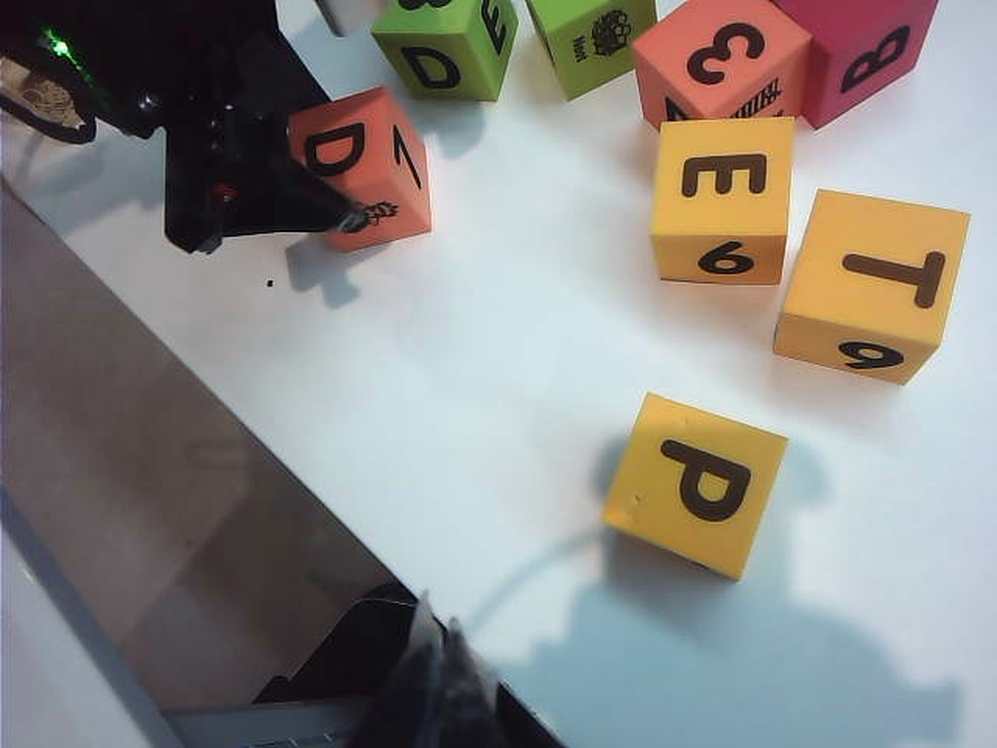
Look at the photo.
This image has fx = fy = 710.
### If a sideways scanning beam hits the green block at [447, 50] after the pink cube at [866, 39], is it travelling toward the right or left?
left

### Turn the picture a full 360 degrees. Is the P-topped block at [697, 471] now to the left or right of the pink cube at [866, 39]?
left

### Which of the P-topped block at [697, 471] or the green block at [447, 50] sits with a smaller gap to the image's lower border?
the P-topped block

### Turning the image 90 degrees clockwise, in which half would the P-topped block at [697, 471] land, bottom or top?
bottom

